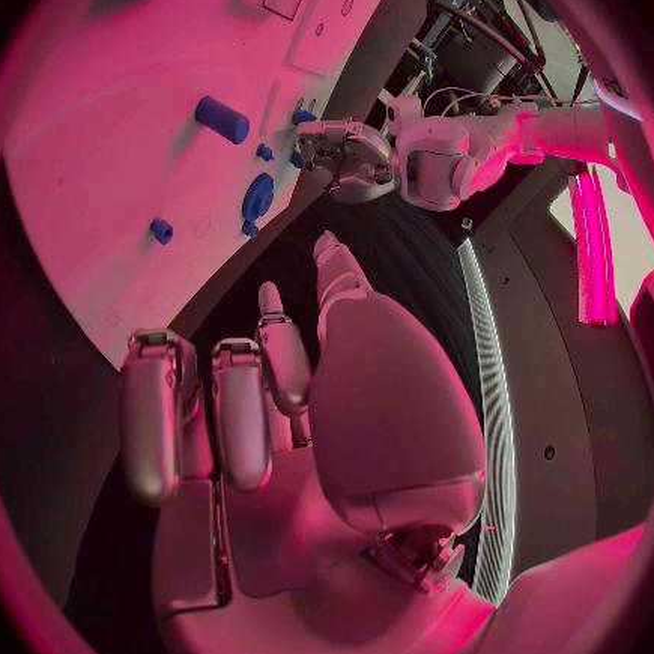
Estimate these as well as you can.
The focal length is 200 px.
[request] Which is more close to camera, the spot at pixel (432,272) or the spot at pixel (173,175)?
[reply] The spot at pixel (173,175).
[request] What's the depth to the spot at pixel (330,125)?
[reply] 20.0 cm.
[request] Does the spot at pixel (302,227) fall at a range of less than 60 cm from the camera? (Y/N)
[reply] N.
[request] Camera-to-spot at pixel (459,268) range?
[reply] 235.0 cm.
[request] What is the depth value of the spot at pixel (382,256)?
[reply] 116.5 cm.
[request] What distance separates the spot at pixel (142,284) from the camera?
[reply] 13.1 cm.
